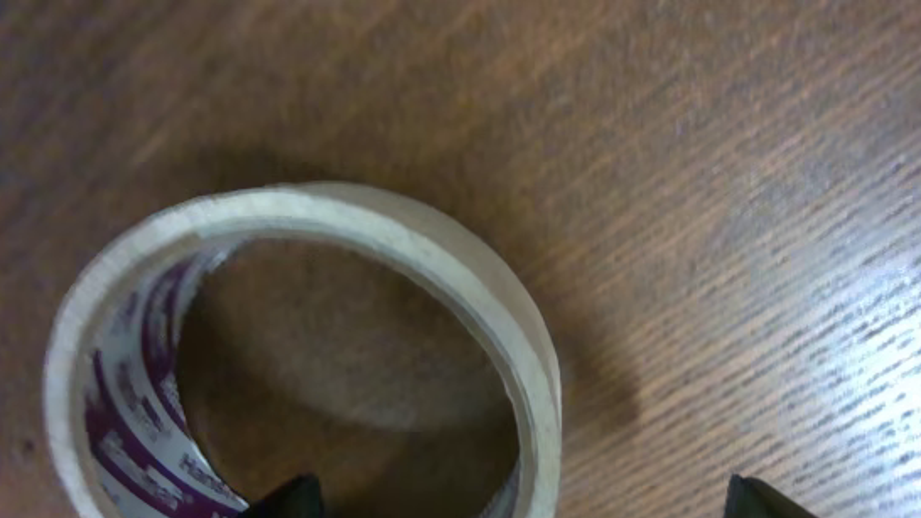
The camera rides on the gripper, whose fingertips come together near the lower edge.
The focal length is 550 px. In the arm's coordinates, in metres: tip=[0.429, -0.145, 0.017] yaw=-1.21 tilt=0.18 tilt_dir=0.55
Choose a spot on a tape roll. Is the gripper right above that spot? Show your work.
Tape roll: pixel (150, 496)
Spot straight below the gripper: (528, 503)
Error right in the image ≈ -0.075 m
Error up in the image ≈ -0.007 m
Image right, in the arm's axes = (cos(yaw), sin(yaw)) = (cos(-1.21), sin(-1.21)) = (0.353, -0.936)
Image up, in the arm's axes = (-sin(yaw), cos(yaw)) = (0.936, 0.353)
Move = error right × image right + error up × image up = -0.075 × (0.353, -0.936) + (-0.007) × (0.936, 0.353) = (-0.033, 0.068) m
Target = tip + move = (0.429, -0.145) + (-0.033, 0.068) = (0.396, -0.077) m
Length of the move = √((-0.033)² + 0.068²) = 0.076 m
Lined up (within 0.02 m)? 0.076 ≥ 0.02, so no
